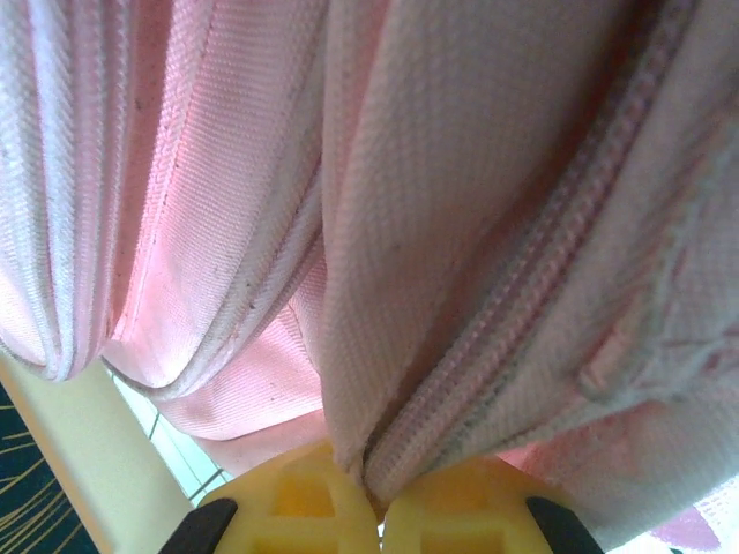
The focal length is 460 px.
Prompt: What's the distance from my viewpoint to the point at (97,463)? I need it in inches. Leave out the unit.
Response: 24.8

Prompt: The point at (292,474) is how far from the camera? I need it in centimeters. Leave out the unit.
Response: 7.1

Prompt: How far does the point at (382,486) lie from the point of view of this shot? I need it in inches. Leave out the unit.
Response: 2.6

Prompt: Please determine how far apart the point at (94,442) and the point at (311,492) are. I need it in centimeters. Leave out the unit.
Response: 71.2

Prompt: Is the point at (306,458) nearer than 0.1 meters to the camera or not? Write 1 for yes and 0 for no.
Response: 1

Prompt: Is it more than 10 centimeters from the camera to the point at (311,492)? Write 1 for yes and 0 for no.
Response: 0

